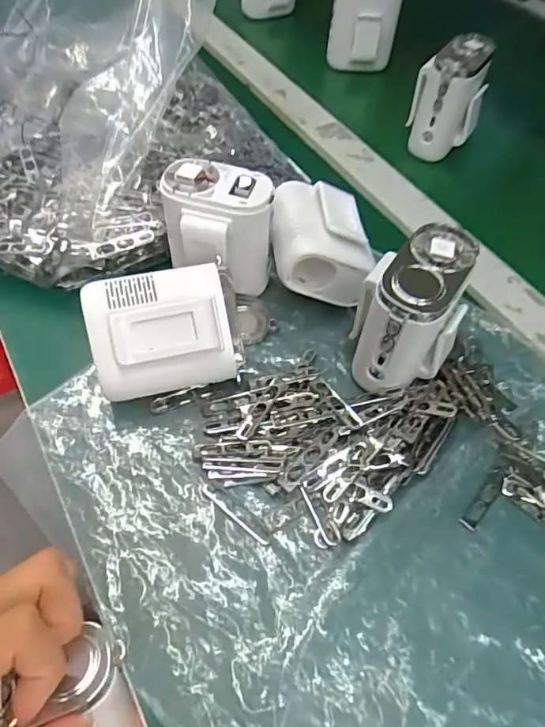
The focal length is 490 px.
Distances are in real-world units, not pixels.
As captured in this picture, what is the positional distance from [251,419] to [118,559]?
0.10 m

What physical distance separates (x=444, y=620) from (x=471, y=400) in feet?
0.39

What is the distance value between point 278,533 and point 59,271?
0.22m

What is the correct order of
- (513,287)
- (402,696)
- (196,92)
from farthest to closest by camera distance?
(196,92)
(513,287)
(402,696)

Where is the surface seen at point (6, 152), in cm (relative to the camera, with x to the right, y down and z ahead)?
(-19.4, -15.3, 35.8)

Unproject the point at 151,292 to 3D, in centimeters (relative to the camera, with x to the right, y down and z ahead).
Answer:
(-6.6, -3.8, 26.5)

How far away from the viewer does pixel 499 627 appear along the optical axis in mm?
232

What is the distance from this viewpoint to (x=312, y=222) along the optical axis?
12.07 inches

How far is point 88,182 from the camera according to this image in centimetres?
33.7

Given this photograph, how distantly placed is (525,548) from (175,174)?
0.28m

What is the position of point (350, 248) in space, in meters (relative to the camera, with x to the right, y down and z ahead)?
(0.048, -0.071, 0.301)

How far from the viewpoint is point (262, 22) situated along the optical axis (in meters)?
0.61

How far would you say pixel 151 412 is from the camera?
0.944ft

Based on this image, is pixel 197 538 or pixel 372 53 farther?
pixel 372 53

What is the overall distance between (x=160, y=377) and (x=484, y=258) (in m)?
0.25

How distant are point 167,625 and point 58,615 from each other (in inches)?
1.86

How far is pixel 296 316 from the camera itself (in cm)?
33.4

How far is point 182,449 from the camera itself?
275mm

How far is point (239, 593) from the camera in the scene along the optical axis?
0.772 feet

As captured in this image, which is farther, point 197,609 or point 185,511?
point 185,511

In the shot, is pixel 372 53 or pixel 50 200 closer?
pixel 50 200

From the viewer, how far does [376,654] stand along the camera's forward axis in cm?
22.2

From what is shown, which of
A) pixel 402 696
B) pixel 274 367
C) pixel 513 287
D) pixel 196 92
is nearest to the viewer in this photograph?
pixel 402 696
